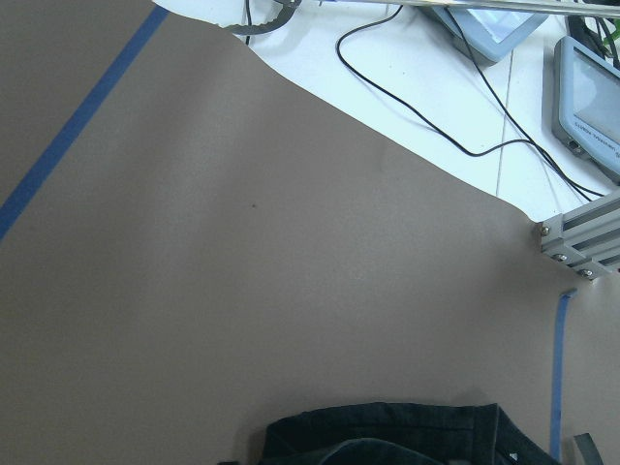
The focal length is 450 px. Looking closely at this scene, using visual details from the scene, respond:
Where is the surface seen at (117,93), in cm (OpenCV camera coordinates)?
(-12.7, -9.3, 29.6)

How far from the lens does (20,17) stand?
287 mm

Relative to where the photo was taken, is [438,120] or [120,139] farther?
[438,120]

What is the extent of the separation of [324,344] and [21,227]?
0.618ft

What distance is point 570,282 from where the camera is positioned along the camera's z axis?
40.9 cm

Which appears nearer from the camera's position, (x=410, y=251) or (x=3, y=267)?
(x=3, y=267)

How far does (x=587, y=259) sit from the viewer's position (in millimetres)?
391

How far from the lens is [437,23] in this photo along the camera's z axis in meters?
0.65

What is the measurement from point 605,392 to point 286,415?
0.948 feet

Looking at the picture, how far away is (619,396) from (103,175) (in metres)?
0.44

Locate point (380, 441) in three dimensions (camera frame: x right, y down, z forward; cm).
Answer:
(4.3, 12.7, 27.8)

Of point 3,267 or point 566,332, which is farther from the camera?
point 566,332

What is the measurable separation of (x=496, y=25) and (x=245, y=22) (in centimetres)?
38.7

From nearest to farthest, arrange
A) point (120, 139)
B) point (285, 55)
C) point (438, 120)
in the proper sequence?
point (120, 139)
point (285, 55)
point (438, 120)

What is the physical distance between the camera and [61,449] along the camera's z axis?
0.22 metres

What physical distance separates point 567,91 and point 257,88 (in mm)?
557

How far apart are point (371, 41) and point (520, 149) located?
0.838 feet

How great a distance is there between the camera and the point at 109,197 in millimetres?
270

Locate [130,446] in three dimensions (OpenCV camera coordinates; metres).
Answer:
(-0.092, 0.108, 0.229)

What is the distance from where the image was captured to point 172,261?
0.891 ft

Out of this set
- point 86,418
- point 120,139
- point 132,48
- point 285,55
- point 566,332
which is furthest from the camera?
point 285,55

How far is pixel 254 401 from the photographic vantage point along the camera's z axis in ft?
0.86

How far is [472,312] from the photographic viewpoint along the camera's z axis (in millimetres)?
352
